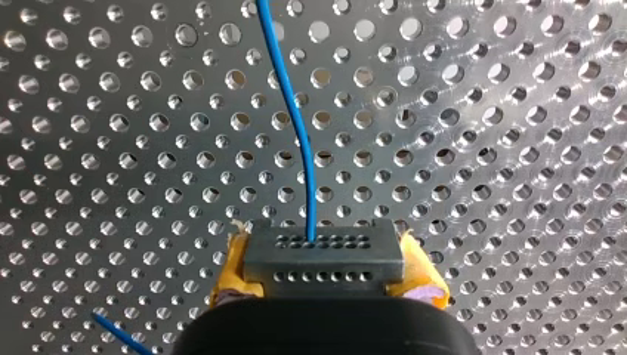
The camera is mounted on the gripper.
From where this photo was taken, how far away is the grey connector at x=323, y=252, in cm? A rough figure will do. 12
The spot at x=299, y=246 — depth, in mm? 118
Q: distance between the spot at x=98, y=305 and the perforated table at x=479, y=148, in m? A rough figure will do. 0.24
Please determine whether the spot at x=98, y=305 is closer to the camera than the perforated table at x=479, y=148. no
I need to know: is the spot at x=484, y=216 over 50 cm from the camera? no
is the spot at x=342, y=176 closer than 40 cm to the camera yes
